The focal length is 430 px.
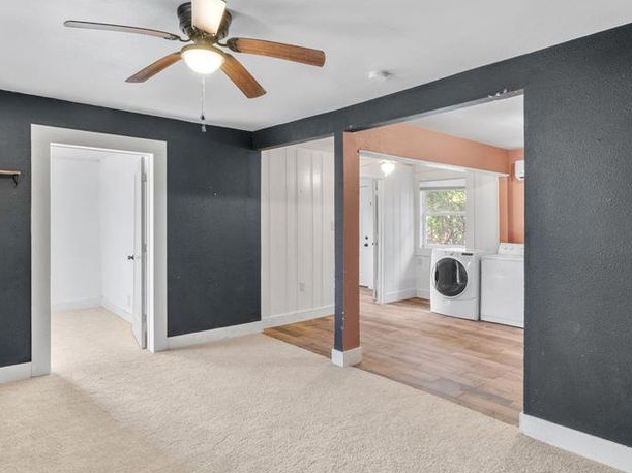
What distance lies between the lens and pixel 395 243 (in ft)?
23.1

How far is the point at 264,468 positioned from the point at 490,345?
10.3 ft

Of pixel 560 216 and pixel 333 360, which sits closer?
pixel 560 216

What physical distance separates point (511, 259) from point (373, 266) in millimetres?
2173

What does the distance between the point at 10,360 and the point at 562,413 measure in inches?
158

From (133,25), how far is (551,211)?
2577 millimetres

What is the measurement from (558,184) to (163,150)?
3.49 m

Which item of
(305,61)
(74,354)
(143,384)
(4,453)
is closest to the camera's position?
(305,61)

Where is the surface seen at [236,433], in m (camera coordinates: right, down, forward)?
(-0.49, 1.21, 2.69)

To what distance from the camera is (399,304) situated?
270 inches

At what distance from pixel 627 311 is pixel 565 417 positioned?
72 cm

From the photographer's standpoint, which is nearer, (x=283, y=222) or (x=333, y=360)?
(x=333, y=360)

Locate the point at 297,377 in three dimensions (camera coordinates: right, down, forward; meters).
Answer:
(-0.16, 1.18, 3.65)

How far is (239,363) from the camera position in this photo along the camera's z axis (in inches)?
157

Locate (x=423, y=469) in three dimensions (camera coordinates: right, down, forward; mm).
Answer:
(567, 1232, 2341)

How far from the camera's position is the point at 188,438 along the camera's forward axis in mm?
2621

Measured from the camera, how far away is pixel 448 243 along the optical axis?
23.6 feet

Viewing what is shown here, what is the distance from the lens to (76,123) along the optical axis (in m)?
3.77

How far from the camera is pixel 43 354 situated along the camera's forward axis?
3.62 metres

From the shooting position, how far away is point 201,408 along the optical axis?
3036 mm

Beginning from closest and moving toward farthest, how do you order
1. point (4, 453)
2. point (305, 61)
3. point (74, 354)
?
point (305, 61) < point (4, 453) < point (74, 354)

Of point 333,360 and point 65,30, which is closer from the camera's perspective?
point 65,30

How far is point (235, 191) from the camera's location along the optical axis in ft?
16.0
